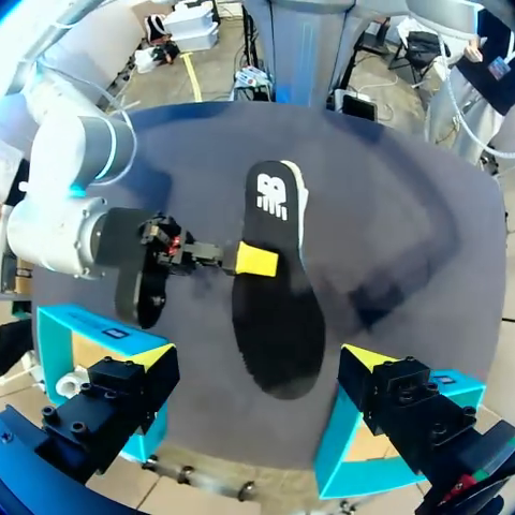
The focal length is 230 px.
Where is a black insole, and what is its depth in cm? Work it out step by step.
Position in the image: (277, 311)
Edges: (233, 289), (304, 275)
Size in the image = √((304 - 233)² + (289 - 275)²) = 72 px
Physical size ≈ 7.0 cm
Distance from the camera = focal length · physical size / size in the image = 230 · 7.0 / 72 = 22.4 cm
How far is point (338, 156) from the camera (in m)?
0.478
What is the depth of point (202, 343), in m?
0.469
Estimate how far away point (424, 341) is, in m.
0.425
